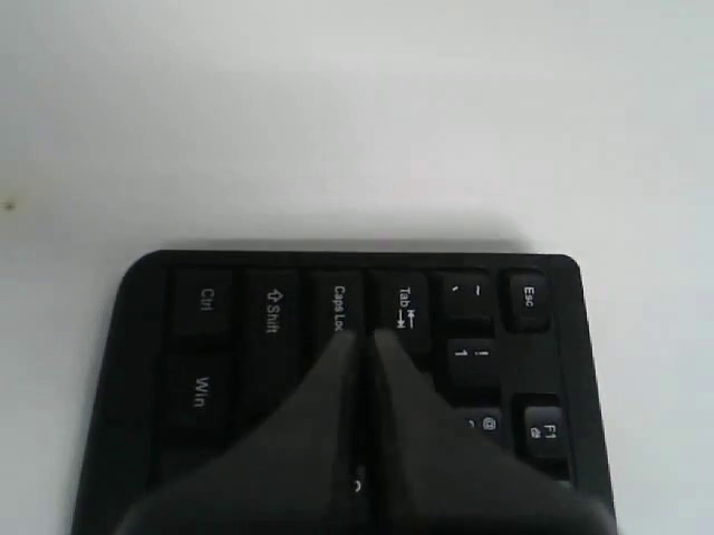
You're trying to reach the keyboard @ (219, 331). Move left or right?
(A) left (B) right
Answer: (A) left
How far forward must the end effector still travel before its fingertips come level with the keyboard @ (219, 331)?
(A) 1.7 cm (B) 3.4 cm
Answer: (B) 3.4 cm
